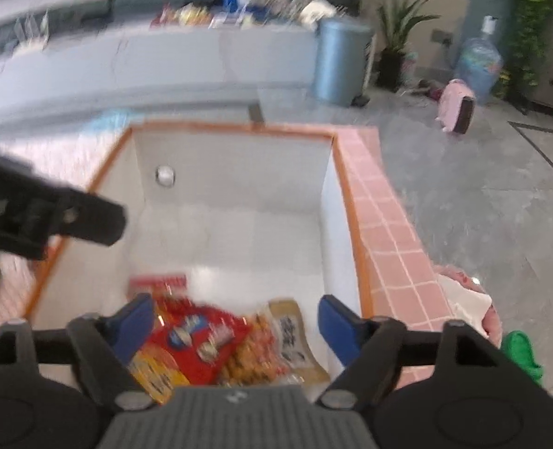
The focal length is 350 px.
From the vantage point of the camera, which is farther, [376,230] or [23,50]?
[23,50]

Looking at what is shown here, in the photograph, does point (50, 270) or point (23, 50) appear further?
point (23, 50)

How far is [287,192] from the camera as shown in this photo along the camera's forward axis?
1.277 feet

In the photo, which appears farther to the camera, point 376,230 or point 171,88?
point 171,88

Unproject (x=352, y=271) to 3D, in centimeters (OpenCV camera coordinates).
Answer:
(5.4, 3.3, 24.4)

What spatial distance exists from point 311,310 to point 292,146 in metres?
0.162

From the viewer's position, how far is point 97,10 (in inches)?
56.25

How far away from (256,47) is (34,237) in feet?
5.475

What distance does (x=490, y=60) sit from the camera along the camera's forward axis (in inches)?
66.07

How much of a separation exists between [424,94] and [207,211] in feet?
6.110

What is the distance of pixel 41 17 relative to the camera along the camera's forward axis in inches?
51.45

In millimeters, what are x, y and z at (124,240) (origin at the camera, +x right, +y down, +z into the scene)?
(-161, 18, 346)

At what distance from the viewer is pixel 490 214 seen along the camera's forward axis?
1.131m

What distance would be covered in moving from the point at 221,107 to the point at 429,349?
1.520m

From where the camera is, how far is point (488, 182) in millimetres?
1274

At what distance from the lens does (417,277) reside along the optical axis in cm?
38.0

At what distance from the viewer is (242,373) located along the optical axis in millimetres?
257

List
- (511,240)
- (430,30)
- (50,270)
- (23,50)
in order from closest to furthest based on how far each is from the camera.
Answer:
(50,270), (511,240), (23,50), (430,30)

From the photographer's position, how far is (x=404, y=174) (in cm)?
123.9

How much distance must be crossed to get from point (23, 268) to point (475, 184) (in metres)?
1.463

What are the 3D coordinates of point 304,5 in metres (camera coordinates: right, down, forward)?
(0.170, -1.106, 1.520)

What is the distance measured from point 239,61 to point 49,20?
1100 millimetres

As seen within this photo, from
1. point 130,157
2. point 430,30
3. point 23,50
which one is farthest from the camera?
point 430,30
